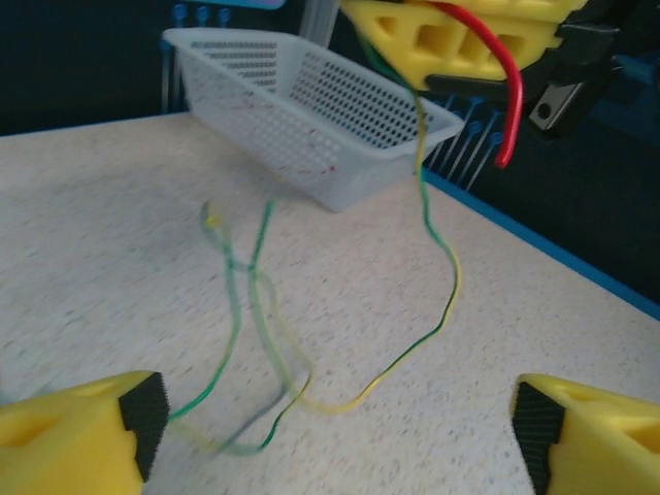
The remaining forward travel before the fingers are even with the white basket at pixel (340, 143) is 32 cm.
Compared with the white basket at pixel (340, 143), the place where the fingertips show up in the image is lower.
